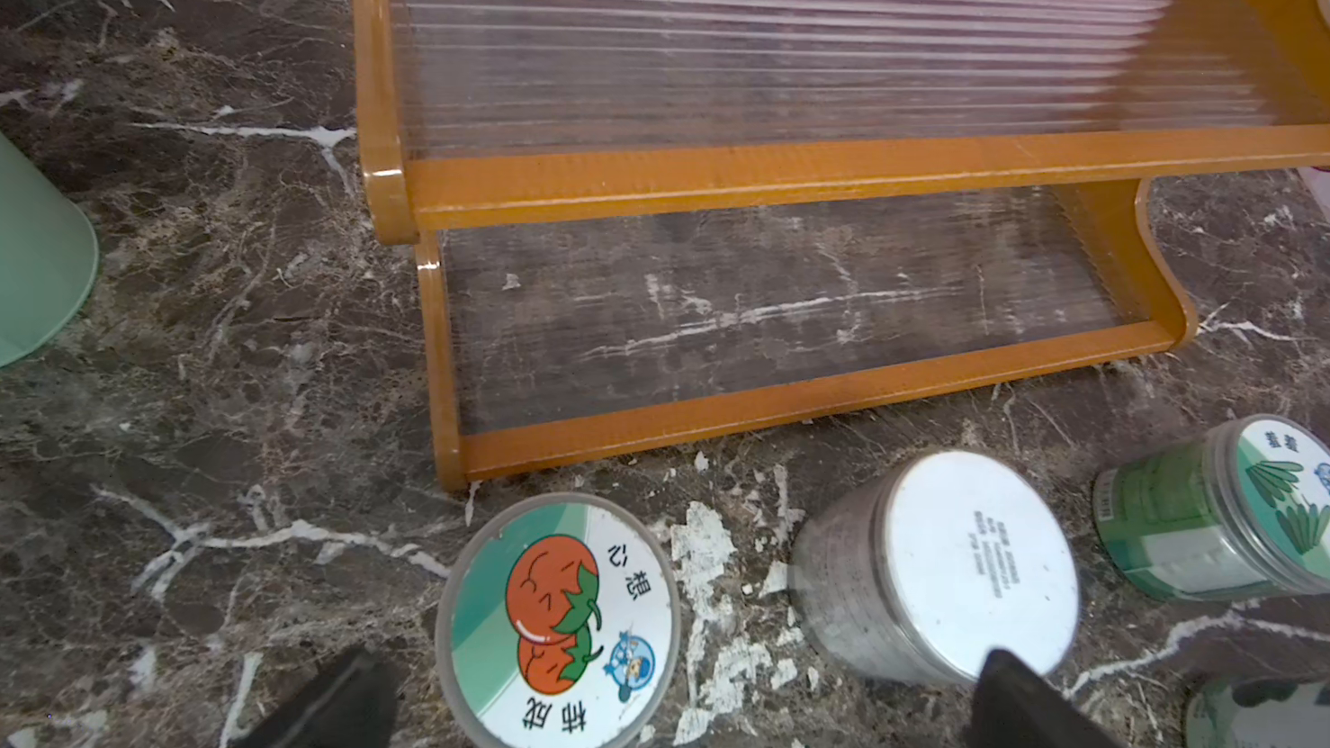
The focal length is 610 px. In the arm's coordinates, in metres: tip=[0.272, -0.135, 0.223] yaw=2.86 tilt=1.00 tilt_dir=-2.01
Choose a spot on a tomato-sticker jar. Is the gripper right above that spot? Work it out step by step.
Tomato-sticker jar: pixel (558, 632)
Where the gripper would land: (592, 690)
Offset right in the picture ≈ -0.013 m
Offset up in the picture ≈ 0.016 m
Picture right, in the arm's axes = (cos(yaw), sin(yaw)) = (cos(2.86), sin(2.86)) = (-0.961, 0.278)
Picture up, in the arm's axes = (-sin(yaw), cos(yaw)) = (-0.278, -0.961)
Move = offset right × picture right + offset up × picture up = -0.013 × (-0.961, 0.278) + 0.016 × (-0.278, -0.961) = (0.008, -0.019) m
Goal = tip + move = (0.272, -0.135) + (0.008, -0.019) = (0.280, -0.154) m
Distance to move = √(0.008² + (-0.019)²) = 0.021 m
Lined up (within 0.02 m)? 0.021 ≥ 0.02, so no
